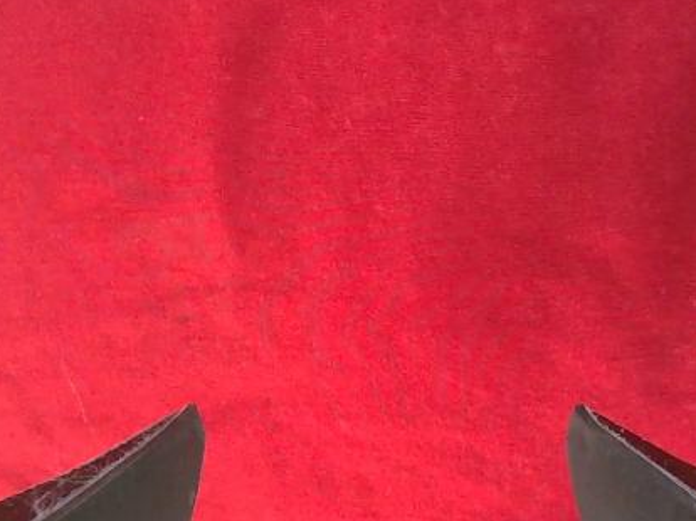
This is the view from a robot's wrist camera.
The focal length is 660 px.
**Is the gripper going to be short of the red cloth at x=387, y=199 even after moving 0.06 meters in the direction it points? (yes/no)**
Yes.

